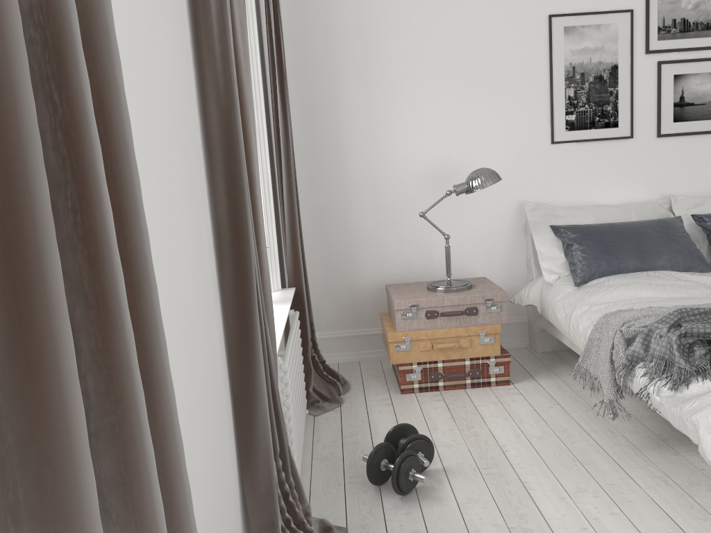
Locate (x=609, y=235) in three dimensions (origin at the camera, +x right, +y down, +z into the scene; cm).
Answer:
(149, -18, 361)

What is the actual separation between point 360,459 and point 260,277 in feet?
4.10

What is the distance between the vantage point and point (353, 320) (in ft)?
13.7

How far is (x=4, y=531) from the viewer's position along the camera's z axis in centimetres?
34

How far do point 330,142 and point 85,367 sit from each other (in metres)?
3.68

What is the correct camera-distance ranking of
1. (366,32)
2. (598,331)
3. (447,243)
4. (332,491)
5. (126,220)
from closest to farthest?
1. (126,220)
2. (332,491)
3. (598,331)
4. (447,243)
5. (366,32)

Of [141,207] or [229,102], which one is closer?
[141,207]

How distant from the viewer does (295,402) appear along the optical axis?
258 cm

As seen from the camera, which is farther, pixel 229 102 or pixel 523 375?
pixel 523 375

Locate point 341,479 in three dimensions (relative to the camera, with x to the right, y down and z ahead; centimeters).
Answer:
(-6, 91, 263)

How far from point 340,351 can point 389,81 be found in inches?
71.5

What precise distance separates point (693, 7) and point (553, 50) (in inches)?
37.0

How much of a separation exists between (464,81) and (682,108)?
146 cm

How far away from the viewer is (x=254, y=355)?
5.60 feet

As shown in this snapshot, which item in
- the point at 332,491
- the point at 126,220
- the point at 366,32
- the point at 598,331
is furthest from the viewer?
the point at 366,32

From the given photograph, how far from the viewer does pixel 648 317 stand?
2704 mm

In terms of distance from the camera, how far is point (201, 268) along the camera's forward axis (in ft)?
4.81

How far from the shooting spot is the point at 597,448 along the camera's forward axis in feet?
8.97

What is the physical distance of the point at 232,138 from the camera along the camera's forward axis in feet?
5.31

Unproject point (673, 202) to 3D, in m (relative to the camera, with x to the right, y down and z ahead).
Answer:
(2.08, -0.42, 4.03)

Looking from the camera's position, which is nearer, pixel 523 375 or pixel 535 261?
pixel 523 375

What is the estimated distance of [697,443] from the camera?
204 cm

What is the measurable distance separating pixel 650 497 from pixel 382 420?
1.31 metres
